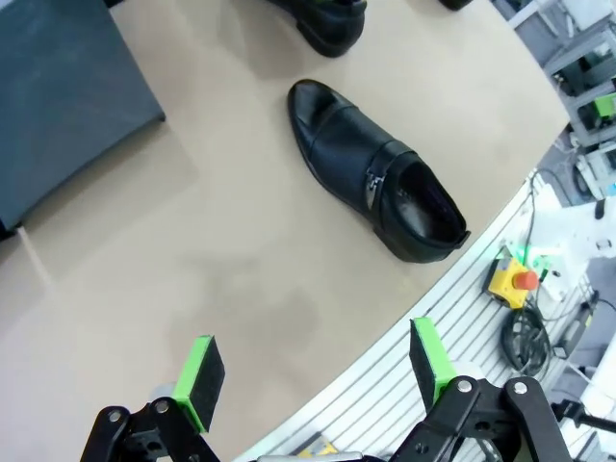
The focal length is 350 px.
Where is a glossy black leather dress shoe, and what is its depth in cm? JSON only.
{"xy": [371, 170], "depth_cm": 36.2}
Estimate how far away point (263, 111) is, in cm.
41.4
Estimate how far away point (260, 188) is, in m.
0.402
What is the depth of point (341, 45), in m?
0.413
